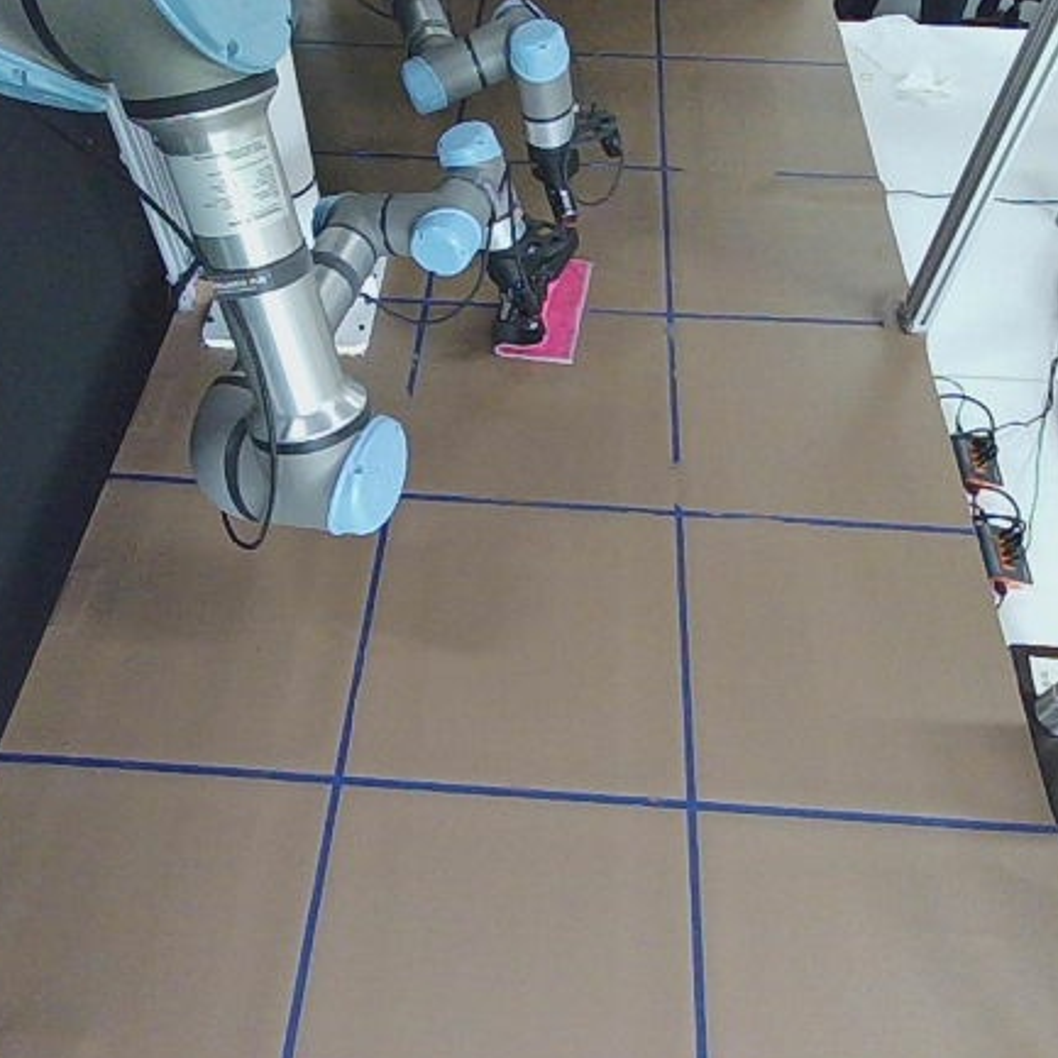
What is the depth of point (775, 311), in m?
1.49
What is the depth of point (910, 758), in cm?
104.1
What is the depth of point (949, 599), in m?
1.16
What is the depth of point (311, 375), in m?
0.79
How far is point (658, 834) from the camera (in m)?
0.99
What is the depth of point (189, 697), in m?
1.09
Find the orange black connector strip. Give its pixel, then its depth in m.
(1003, 548), 1.285 m
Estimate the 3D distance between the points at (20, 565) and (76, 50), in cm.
80.9
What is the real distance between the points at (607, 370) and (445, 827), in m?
0.73
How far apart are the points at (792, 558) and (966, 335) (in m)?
0.69
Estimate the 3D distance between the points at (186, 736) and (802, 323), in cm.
110.7
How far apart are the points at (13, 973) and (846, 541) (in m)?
1.09
